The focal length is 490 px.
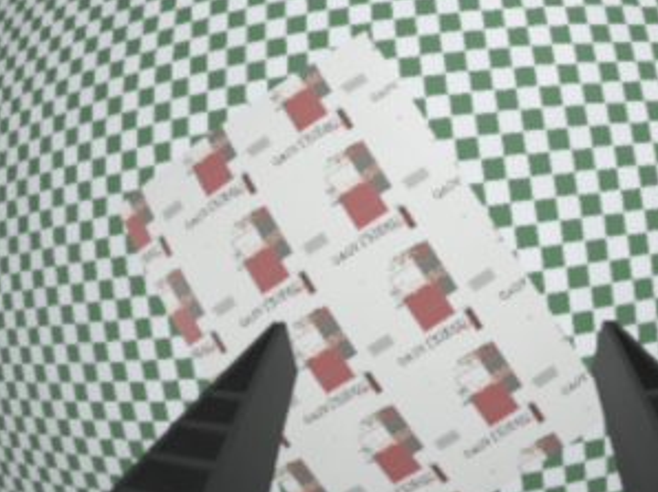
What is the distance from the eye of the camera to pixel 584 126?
0.890 ft

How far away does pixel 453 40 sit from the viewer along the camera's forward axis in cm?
29.0

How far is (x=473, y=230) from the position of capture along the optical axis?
0.934ft

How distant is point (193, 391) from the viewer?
32.1 centimetres

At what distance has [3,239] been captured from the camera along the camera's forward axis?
363mm

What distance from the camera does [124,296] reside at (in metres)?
0.334

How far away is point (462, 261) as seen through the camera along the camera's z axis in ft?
0.937

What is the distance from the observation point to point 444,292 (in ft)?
0.943

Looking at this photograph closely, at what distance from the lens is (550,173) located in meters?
0.276
